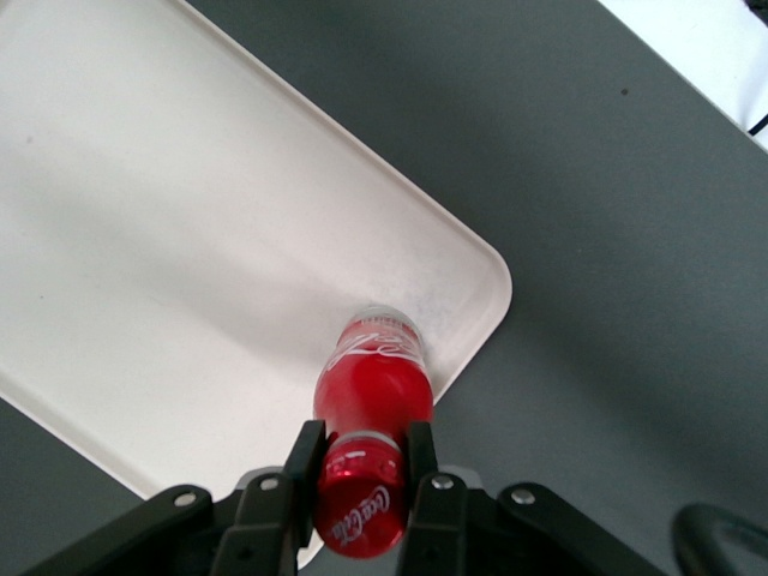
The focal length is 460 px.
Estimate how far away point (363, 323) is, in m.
0.242
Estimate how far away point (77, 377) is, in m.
0.301
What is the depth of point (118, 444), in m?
0.305
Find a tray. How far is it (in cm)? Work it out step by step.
Pixel: (180, 240)
Edges: (40, 424), (302, 97)
Apparent size = √((302 − 40)² + (424 − 97)²) = 419 px
Real size ≈ 27.6 cm
Depth = focal length × real size / apparent size = 460 × 27.6 / 419 = 30.3 cm
